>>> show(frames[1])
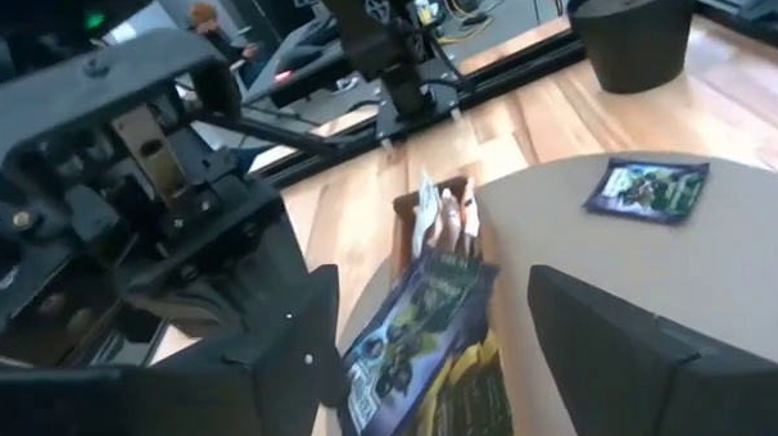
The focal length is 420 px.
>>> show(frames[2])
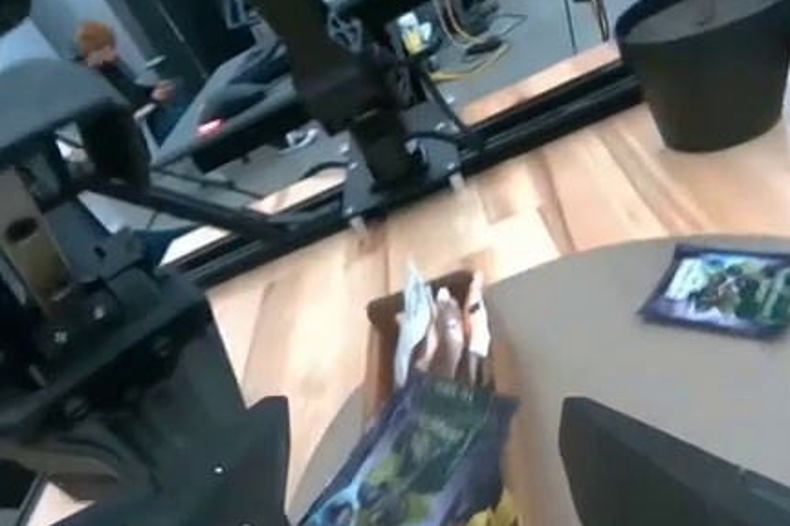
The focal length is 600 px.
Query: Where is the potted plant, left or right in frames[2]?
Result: Right.
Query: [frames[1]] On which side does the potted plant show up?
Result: Right.
